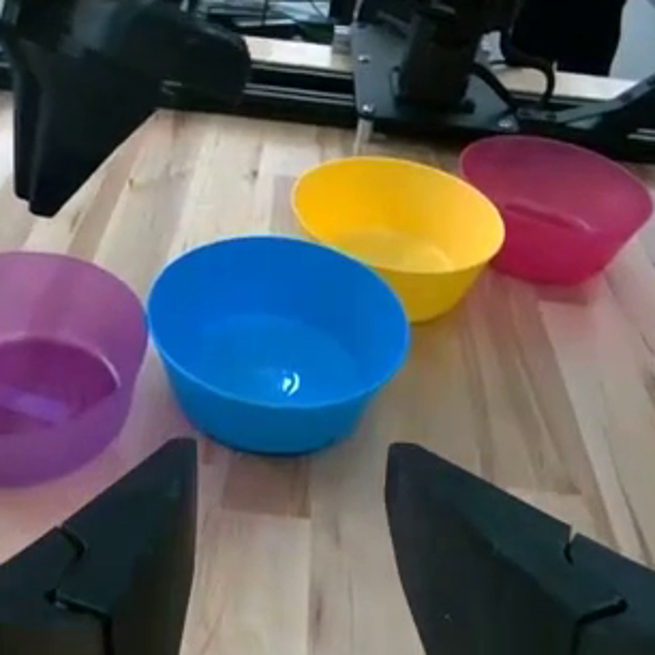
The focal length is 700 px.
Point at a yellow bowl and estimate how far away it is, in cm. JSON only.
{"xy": [386, 208], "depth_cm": 44.8}
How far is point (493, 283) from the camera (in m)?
0.432
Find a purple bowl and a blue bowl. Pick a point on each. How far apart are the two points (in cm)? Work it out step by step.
Purple bowl: at (5, 343), depth: about 35.6 cm
Blue bowl: at (277, 315), depth: about 37.5 cm
Gap in the image plane: about 14.2 cm
Depth gap = 37.5 - 35.6 = 1.9 cm
Straight-line distance = sqrt(gap in the image plane^2 + depth gap^2) = sqrt(14.2^2 + 1.9^2) = 14.3 cm
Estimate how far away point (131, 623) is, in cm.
6.3
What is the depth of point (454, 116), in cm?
55.3
